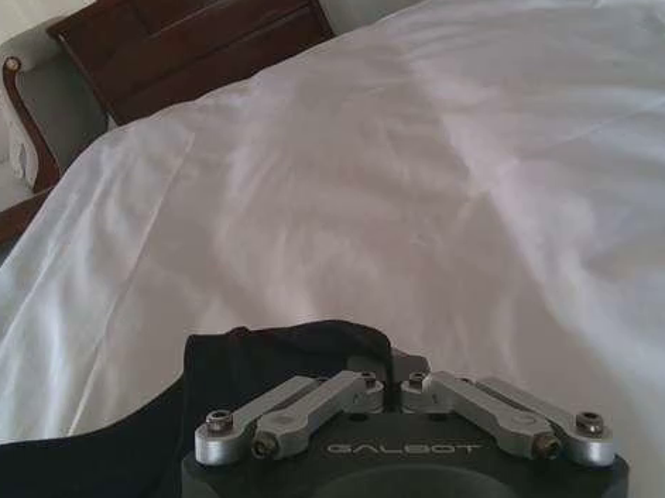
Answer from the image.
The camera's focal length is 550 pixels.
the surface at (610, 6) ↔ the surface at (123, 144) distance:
906 mm
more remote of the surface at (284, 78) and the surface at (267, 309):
The surface at (284, 78)
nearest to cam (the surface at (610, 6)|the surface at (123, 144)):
The surface at (610, 6)
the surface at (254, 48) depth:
2594 mm
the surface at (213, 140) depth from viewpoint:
916 mm
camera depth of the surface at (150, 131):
1113 mm
